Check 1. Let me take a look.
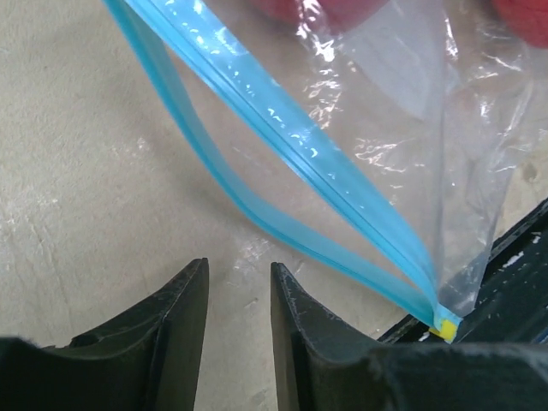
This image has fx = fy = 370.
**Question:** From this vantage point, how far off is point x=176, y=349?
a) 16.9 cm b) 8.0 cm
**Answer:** b) 8.0 cm

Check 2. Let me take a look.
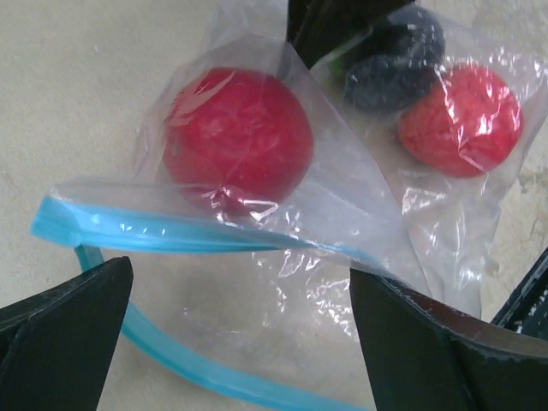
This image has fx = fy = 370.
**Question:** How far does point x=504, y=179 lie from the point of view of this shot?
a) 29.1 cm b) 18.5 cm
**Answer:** a) 29.1 cm

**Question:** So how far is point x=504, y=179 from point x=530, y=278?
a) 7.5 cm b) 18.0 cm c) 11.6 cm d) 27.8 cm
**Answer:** a) 7.5 cm

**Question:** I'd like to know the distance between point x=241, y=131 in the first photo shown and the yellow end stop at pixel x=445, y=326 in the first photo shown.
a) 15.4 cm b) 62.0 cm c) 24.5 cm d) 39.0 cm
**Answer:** a) 15.4 cm

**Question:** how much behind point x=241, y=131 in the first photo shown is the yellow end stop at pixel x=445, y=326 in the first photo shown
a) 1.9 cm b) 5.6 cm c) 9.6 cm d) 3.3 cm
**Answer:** d) 3.3 cm

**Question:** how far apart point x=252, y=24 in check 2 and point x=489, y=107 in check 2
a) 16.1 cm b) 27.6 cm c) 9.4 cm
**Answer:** a) 16.1 cm

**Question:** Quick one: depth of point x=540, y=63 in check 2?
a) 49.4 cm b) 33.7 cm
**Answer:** b) 33.7 cm

